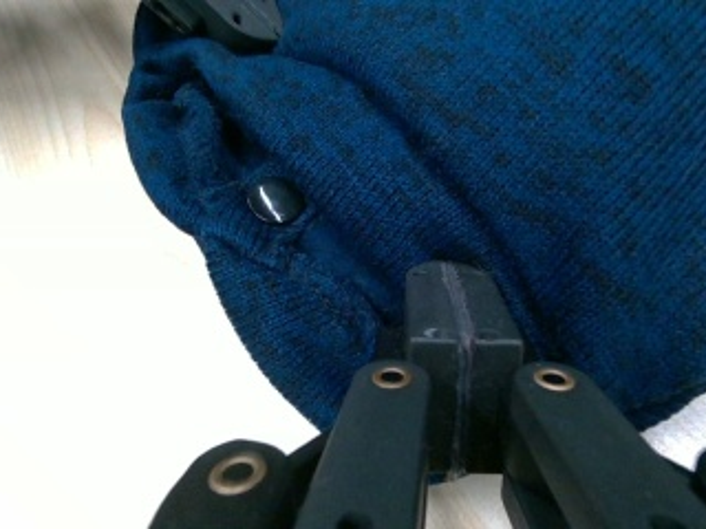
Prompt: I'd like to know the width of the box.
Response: not found

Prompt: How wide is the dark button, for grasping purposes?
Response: 1.1 centimeters

